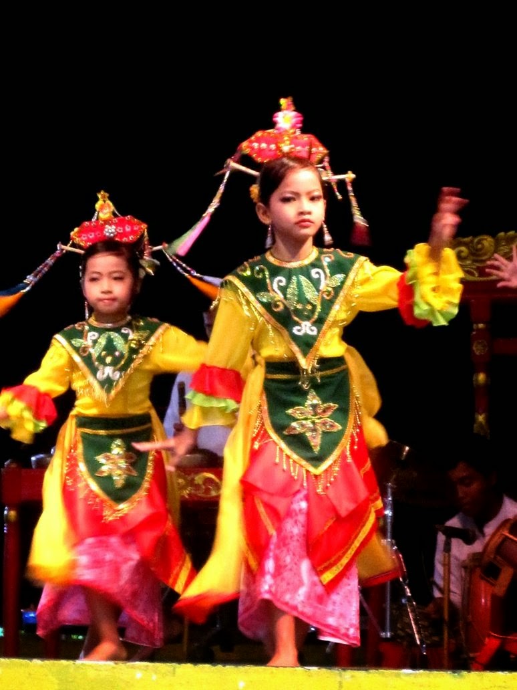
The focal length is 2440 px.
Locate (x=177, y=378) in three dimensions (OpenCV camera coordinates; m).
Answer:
(-0.30, 0.13, 9.11)

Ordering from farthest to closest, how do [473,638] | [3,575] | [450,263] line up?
[3,575]
[473,638]
[450,263]

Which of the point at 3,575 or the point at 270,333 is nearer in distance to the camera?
the point at 270,333

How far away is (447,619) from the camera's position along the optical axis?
24.2 feet

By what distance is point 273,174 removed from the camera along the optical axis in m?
5.90

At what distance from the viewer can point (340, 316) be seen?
582 cm

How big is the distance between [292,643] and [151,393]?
4.70 m

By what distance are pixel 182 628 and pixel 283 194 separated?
9.57 ft

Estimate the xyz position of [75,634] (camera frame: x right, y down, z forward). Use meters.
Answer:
(-0.72, 1.14, 9.65)

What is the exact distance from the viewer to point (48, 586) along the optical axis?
650cm

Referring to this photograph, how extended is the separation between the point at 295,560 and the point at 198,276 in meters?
1.79

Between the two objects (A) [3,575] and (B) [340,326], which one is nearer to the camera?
(B) [340,326]

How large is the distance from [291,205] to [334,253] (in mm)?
191

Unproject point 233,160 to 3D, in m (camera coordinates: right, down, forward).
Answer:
(-0.06, -0.47, 6.20)

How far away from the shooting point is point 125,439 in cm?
648

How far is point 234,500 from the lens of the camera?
5742mm

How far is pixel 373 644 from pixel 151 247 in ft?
5.09

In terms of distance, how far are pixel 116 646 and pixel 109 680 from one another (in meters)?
1.29

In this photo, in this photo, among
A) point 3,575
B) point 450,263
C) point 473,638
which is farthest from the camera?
point 3,575

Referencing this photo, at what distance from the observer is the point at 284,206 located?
19.1ft

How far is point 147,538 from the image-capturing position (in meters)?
6.29

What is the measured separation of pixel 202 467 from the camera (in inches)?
303
